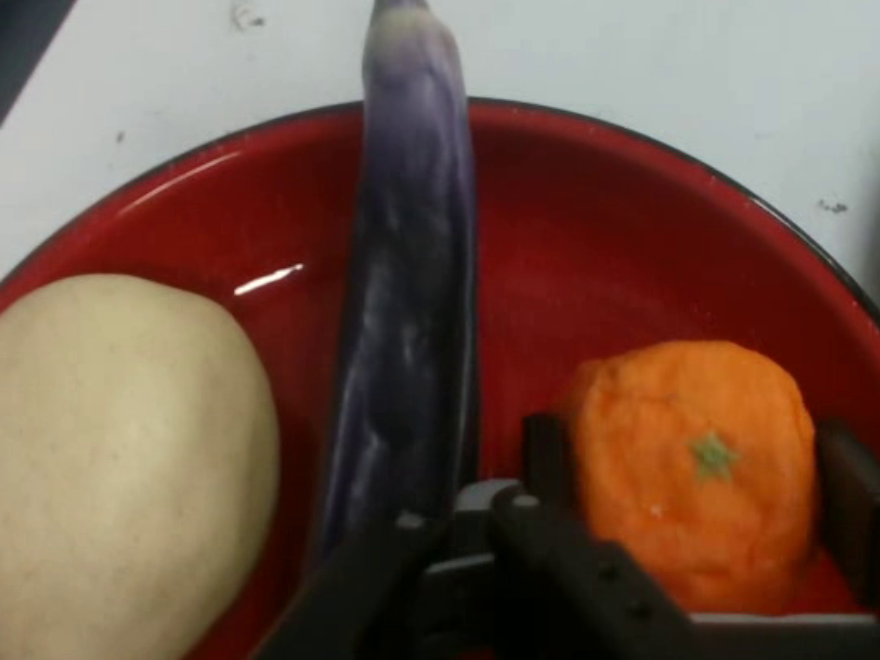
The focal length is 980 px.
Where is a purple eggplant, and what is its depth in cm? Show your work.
Location: (402, 425)
Opposite edges: (349, 258), (476, 271)
Size in the image = √((476 - 349)² + (271 - 258)²) = 128 px
Real size ≈ 2.8 cm
Distance from the camera = focal length · real size / size in the image = 980 · 2.8 / 128 = 21.4 cm
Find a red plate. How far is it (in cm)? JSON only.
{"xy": [620, 246], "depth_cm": 25.3}
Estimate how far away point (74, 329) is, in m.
0.20
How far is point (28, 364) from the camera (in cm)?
19.1
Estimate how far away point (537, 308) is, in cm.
25.9
